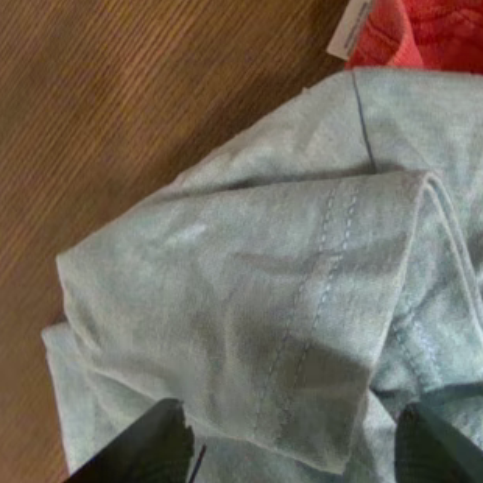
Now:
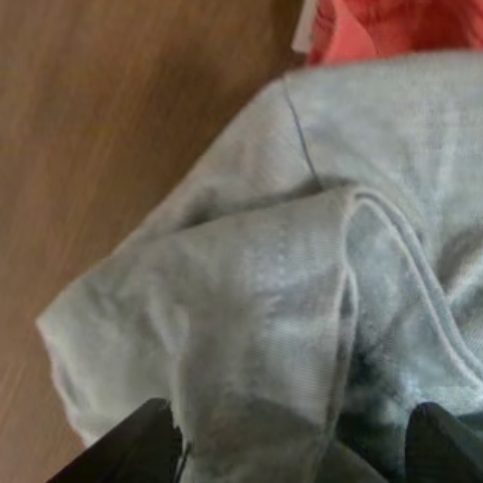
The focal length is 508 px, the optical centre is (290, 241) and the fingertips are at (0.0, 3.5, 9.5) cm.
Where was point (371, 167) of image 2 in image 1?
[423, 161]
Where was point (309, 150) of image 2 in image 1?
[370, 137]
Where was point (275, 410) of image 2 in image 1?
[331, 355]
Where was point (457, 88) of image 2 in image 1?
out of view
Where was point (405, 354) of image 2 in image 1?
[433, 323]
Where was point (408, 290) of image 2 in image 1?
[446, 268]
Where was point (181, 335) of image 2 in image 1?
[235, 283]
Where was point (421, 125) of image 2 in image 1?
[466, 134]
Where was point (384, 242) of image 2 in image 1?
[432, 224]
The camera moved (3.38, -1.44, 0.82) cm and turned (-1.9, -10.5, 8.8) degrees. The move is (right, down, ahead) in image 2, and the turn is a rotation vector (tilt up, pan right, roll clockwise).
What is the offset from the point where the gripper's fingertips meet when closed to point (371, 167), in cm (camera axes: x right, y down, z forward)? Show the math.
Match in image 1: (423, 161)
Lens distortion: small
Corrected for the turn = (423, 161) rotated by (1.9, 10.5, -8.8) degrees = (513, 109)
Parallax in x = 513 − 371 = 142 px
Pixels from centre = 513 − 290 = 223 px
Depth = (focal length × move right − pixels from centre × move ahead) / parallax = (508 × 3.38 − 223 × 0.82) / 142 = (1717.04 − 182.86) / 142 = 1534.18 / 142 = 10.8 cm
Right of the camera = (x − centre x) × depth / focal length = (371 − 290) × 10.8 / 508 = 1.7 cm
Down from the camera = (y − centre y) × depth / focal length = (167 − 241) × 10.8 / 508 = -1.6 cm
From the fingertips = (right, down, depth) − fingertips = (1.7, -1.6, 10.8) − (0.0, 3.5, 9.5) = (1.7, -5.1, 1.3) cm
Between the fingers? no
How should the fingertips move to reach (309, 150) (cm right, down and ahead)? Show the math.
Match in image 1: (370, 137)
Lens distortion: small
Corrected for the turn = (370, 137) rotated by (1.9, 10.5, -8.8) degrees = (451, 95)
Parallax in x = 451 − 309 = 142 px
Pixels from centre = 451 − 290 = 161 px
Depth = (focal length × move right − pixels from centre × move ahead) / parallax = (508 × 3.38 − 161 × 0.82) / 142 = (1717.04 − 132.02) / 142 = 1585.02 / 142 = 11.2 cm
Right of the camera = (x − centre x) × depth / focal length = (309 − 290) × 11.2 / 508 = 0.4 cm
Down from the camera = (y − centre y) × depth / focal length = (150 − 241) × 11.2 / 508 = -2.0 cm
From the fingertips = (right, down, depth) − fingertips = (0.4, -2.0, 11.2) − (0.0, 3.5, 9.5) = (0.4, -5.5, 1.7) cm
Between the fingers? no
